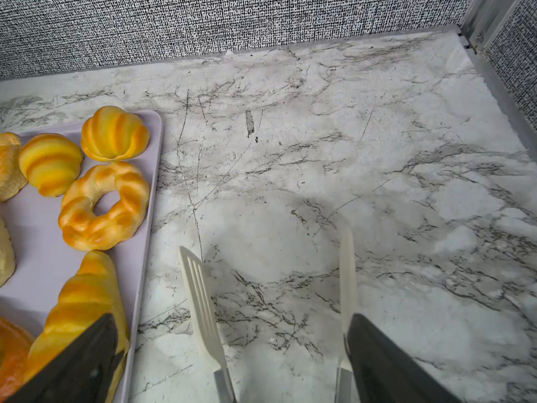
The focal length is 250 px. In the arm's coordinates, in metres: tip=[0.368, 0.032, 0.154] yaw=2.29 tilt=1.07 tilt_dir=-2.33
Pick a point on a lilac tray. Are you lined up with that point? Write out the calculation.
Lilac tray: pixel (41, 243)
Where the gripper would land if lowered vertically: (262, 354)
Gap right in the image ≈ -0.254 m
Gap up in the image ≈ 0.103 m
Image right, in the arm's axes = (cos(yaw), sin(yaw)) = (cos(2.29), sin(2.29)) = (-0.659, 0.752)
Image up, in the arm's axes = (-sin(yaw), cos(yaw)) = (-0.752, -0.659)
Move = gap right × image right + gap up × image up = -0.254 × (-0.659, 0.752) + 0.103 × (-0.752, -0.659) = (0.090, -0.259) m
New position = tip + move = (0.368, 0.032) + (0.090, -0.259) = (0.458, -0.227) m
Length of the move = √(0.090² + (-0.259)²) = 0.274 m
Lined up (within 0.02 m)? 0.274 ≥ 0.02, so no
